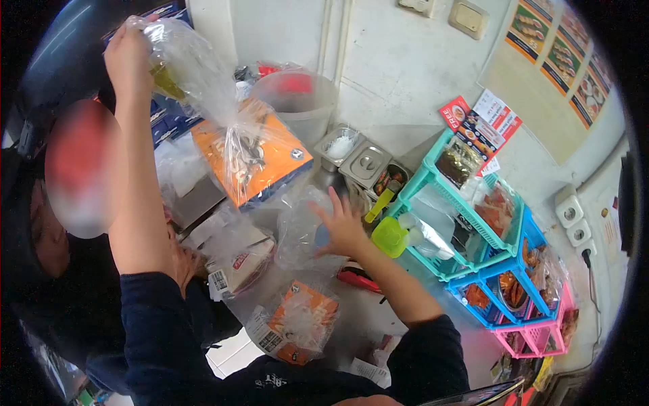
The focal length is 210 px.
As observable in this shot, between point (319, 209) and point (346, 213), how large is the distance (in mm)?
67

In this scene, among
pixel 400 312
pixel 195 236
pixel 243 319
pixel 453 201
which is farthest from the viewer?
pixel 195 236

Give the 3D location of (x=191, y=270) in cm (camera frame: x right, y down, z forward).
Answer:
(-26.8, 14.0, 37.2)

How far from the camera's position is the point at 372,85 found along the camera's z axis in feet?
1.69

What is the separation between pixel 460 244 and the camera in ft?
1.56

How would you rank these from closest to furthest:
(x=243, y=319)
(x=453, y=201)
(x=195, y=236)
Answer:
1. (x=453, y=201)
2. (x=243, y=319)
3. (x=195, y=236)

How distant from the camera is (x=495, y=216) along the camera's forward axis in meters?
0.33

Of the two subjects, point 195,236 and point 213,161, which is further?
point 195,236

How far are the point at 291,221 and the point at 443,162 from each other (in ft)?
1.36

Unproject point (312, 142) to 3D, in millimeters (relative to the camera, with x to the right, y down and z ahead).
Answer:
(-15, -200, 658)

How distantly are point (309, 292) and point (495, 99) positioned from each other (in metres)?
0.59

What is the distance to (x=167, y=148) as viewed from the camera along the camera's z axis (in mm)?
644

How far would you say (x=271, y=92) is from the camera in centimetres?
67.9

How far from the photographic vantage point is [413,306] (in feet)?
0.97

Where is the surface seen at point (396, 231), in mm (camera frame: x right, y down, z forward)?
(213, 72, 526)

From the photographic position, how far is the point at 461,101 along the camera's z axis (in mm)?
353

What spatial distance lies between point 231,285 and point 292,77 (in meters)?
0.69

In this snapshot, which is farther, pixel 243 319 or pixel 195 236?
pixel 195 236

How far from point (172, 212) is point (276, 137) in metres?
0.47

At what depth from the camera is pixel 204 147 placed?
355mm

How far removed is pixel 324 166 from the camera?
709 millimetres

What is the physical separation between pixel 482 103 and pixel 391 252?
0.44 meters
